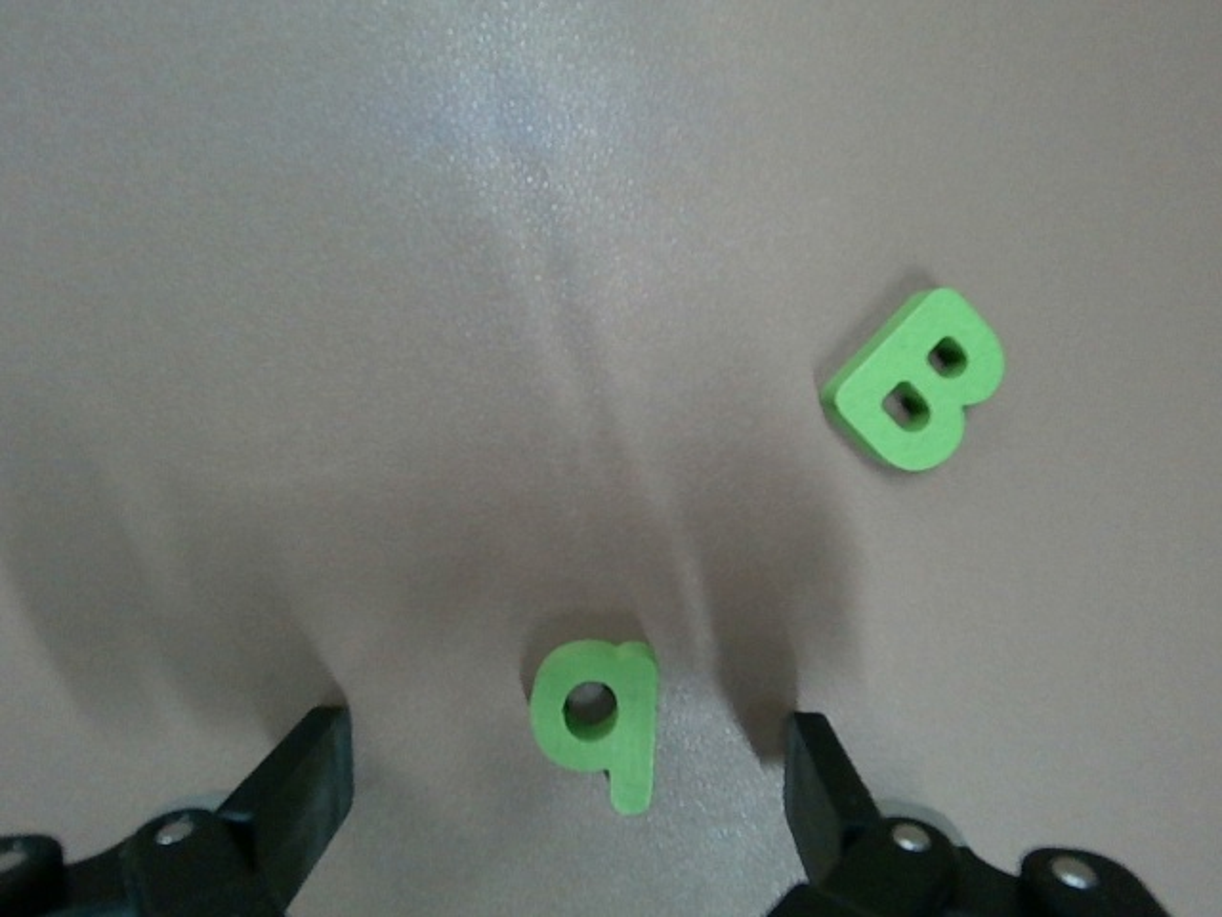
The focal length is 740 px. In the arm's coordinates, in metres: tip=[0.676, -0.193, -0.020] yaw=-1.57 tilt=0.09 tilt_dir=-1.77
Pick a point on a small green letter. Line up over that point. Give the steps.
Small green letter: pixel (617, 744)
Where the gripper would land: (570, 746)
Error right in the image ~ 0.008 m
Error up in the image ~ 0.011 m
Image right, in the arm's axes = (cos(yaw), sin(yaw)) = (cos(-1.57), sin(-1.57)) = (0.001, -1.000)
Image up, in the arm's axes = (-sin(yaw), cos(yaw)) = (1.000, 0.001)
Move = error right * image right + error up * image up = 0.008 * (0.001, -1.000) + 0.011 * (1.000, 0.001) = (0.011, -0.008) m
New position = tip + move = (0.676, -0.193) + (0.011, -0.008) = (0.687, -0.201) m
Length of the move = sqrt(0.011**2 + (-0.008)**2) = 0.014 m
Already lined up (within 0.02 m)? 0.014 < 0.02, so yes
